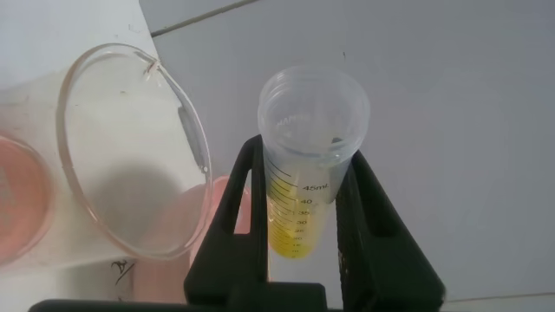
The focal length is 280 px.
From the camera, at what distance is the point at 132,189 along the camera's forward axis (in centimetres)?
22.9

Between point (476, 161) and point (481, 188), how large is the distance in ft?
0.108

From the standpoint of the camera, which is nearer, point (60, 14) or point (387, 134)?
point (60, 14)

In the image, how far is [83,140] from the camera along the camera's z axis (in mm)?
193

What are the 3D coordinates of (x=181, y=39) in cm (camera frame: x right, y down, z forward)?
(-10.0, -12.8, 29.9)

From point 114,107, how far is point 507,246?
0.435 meters

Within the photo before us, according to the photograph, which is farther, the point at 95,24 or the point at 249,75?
the point at 249,75

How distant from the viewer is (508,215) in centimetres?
31.1

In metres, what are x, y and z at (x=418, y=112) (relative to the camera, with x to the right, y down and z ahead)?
(0.148, -0.049, 0.290)

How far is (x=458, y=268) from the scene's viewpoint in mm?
340

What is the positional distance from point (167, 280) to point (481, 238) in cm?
34.3

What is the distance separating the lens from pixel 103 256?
0.189 m

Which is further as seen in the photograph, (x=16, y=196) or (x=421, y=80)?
(x=421, y=80)

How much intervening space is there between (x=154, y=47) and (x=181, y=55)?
0.030m

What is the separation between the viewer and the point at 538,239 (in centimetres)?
31.4

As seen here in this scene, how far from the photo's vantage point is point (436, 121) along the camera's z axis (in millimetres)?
290

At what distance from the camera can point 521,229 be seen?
12.35 inches

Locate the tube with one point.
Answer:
[308,173]
